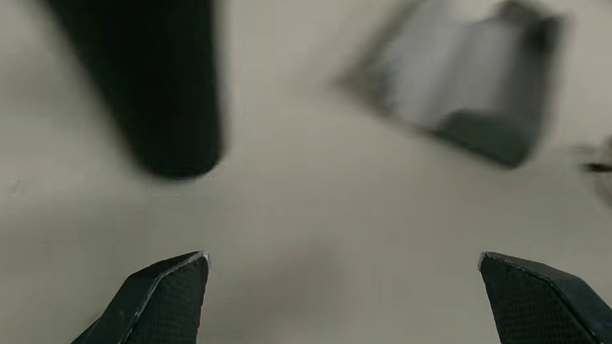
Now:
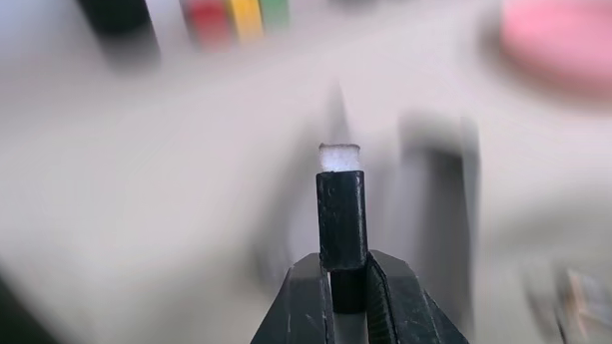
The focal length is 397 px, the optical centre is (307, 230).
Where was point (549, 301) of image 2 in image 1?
[595, 150]
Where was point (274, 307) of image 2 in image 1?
on the gripper
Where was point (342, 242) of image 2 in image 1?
moved
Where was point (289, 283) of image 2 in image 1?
on the gripper
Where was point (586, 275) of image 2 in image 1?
out of view
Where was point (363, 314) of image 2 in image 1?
on the gripper
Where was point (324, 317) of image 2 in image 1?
on the gripper
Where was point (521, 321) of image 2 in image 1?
[568, 158]
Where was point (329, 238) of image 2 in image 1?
moved
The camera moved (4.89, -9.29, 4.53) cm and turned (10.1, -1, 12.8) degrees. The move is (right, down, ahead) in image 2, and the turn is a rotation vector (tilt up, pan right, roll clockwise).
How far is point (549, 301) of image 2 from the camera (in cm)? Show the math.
Same point in image 1: (595, 150)
Lens distortion: small
Without the rotation = (595, 150) rotated by (-10.1, 1, -12.8) degrees = (579, 159)
Parallax in y = 159 - 301 = -142 px
Pixels from centre = 159 - 230 = -71 px
Depth = (focal length * move down - pixels from centre * move ahead) / parallax = (397 * (-9.29) - (-71) * 4.53) / (-142) = (-3688.13 - (-321.63)) / (-142) = -3366.5 / (-142) = 23.7 cm
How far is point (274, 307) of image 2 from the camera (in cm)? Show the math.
Same point in image 1: it moves with the camera, so can't triangulate
Depth ~ 7.4 cm
